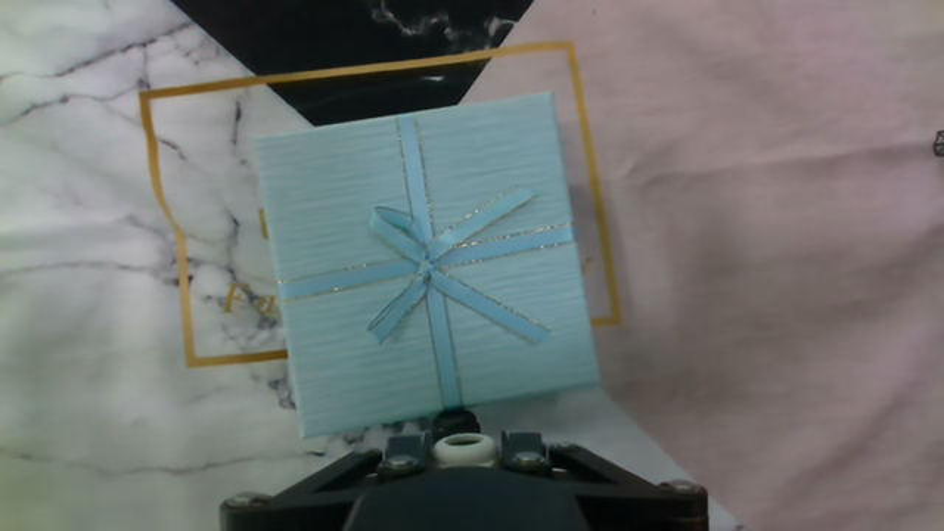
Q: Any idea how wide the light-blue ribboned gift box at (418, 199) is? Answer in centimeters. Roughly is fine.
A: Around 15 cm, I'd say.
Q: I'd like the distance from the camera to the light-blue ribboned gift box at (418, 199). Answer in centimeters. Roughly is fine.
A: Depth: 34 cm.
